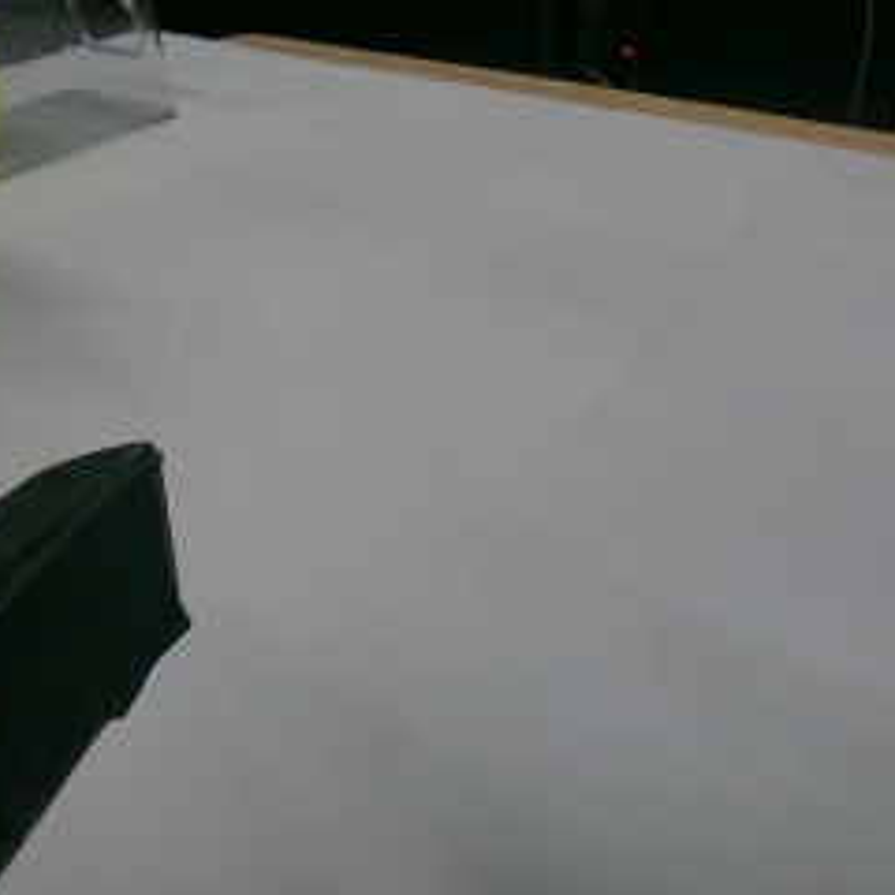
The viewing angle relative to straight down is 51 deg.
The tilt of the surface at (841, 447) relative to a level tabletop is 0 deg.
